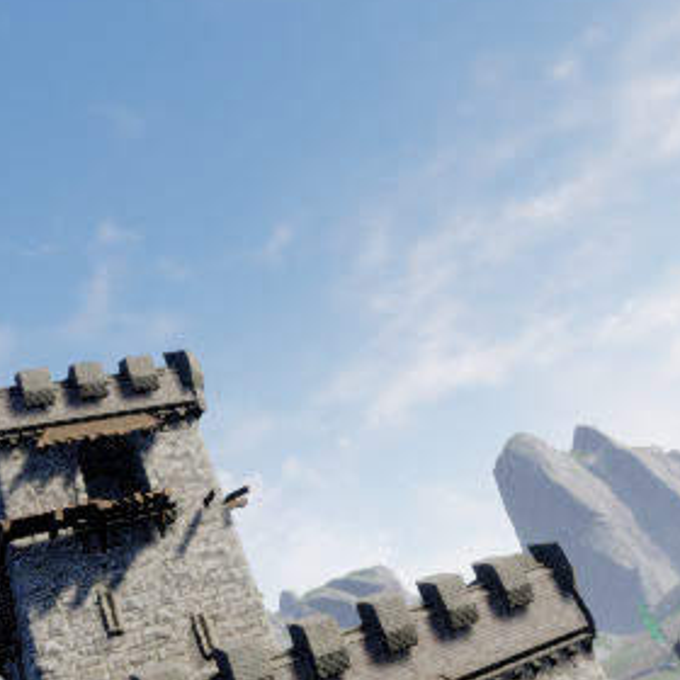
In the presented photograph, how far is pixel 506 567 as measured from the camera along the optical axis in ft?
107

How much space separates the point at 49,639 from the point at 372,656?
40.9 ft

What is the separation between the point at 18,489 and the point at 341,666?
50.8 ft

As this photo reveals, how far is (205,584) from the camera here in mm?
33241

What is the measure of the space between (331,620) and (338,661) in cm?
138

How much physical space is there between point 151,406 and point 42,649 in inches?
467

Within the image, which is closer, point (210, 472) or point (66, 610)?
point (66, 610)

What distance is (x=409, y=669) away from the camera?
2867 centimetres

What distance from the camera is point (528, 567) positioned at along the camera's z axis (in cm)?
3585

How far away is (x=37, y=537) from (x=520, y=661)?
65.4 ft

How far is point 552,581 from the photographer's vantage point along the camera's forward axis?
3377 cm

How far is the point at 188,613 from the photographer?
106ft

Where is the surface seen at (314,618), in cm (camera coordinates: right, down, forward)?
(-110, 1026, 2826)

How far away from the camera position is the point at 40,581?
3036cm

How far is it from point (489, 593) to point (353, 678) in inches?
284

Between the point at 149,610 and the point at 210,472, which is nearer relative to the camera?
the point at 149,610

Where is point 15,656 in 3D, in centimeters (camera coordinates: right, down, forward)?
(-1362, 1337, 3109)

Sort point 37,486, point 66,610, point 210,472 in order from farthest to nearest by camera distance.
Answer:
point 210,472
point 37,486
point 66,610

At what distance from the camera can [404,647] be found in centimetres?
2877

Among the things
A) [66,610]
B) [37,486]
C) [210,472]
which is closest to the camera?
[66,610]

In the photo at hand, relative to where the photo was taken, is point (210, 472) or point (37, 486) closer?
point (37, 486)

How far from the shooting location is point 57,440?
33.2 m

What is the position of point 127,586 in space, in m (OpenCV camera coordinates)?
(-9.05, 10.51, 31.76)
